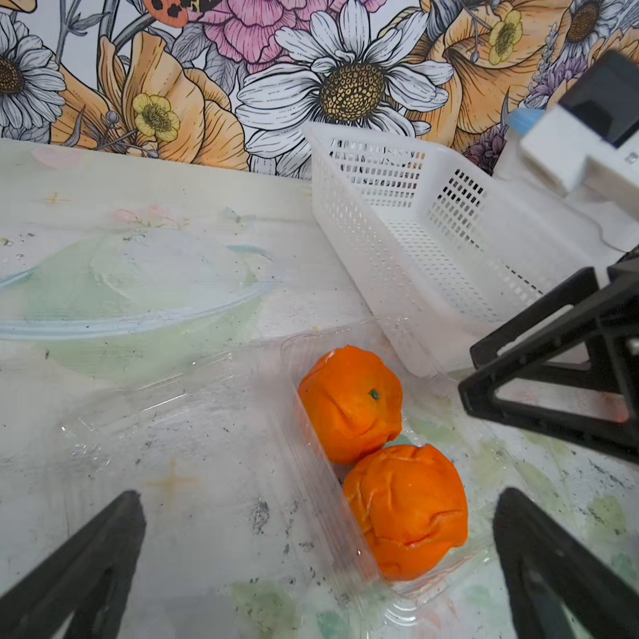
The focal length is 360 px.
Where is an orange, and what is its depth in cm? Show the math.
Position in the image: (404, 486)
Edges: (362, 531), (461, 484)
Apparent span = sqrt((461 - 362)^2 + (531 - 484)^2) = 110 px
Physical span: about 6.0 cm
Depth = focal length * physical span / apparent span = 360 * 6.0 / 110 = 19.6 cm
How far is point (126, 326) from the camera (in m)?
0.284
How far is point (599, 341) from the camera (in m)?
0.152
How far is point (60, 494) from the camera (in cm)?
19.8
